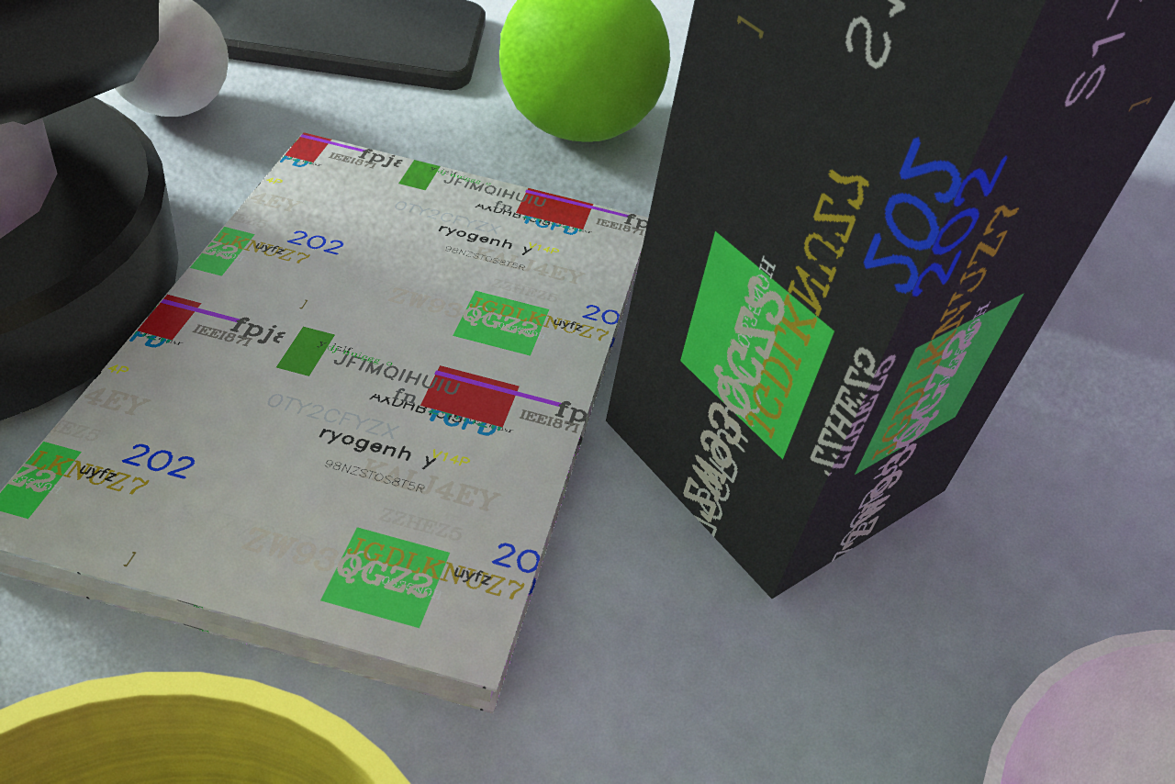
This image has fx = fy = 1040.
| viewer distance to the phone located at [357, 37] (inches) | 16.8 |
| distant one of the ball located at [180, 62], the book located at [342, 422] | ball |
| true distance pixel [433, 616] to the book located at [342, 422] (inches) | 2.5 |
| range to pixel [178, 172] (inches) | 14.2 |
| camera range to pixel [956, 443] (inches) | 10.9 |
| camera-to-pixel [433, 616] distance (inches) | 9.4 |
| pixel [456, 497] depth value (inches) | 10.4 |
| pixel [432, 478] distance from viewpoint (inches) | 10.5 |
